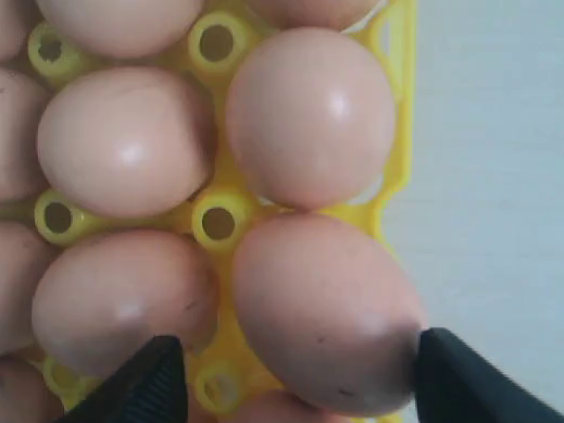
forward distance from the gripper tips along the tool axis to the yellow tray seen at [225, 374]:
2.7 cm
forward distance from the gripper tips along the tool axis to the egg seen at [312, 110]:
2.0 cm
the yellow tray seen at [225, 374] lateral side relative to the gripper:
left
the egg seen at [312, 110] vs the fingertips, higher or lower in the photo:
higher
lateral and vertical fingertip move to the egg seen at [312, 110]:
right: 0.3 cm; up: 5.6 cm
